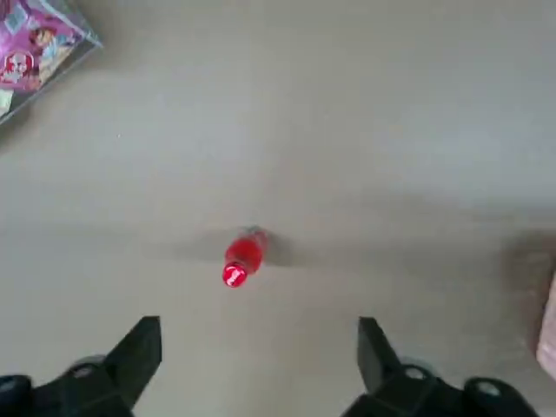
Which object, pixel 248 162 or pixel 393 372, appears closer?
pixel 393 372

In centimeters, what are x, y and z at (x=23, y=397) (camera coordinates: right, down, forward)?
(-7.0, 5.0, 9.2)

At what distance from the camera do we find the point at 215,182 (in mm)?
583

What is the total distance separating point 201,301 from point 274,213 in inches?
8.34

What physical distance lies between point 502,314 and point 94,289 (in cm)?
74.2

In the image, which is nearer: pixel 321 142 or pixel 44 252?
pixel 321 142

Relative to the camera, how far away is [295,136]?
1.861ft

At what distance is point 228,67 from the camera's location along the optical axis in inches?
21.80

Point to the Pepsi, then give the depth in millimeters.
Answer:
[243, 259], 432 millimeters

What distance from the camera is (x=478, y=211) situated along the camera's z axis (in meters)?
0.57

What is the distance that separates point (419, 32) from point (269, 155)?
310 mm

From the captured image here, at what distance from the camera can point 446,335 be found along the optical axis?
1.979 feet

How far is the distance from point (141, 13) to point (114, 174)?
0.27 metres

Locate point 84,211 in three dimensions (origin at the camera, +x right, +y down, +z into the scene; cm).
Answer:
(-34.9, -0.3, 60.0)

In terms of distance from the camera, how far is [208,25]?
0.54 metres

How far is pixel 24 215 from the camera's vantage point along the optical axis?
60.5 centimetres

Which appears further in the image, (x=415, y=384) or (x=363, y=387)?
(x=363, y=387)

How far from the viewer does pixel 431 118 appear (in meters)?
0.55
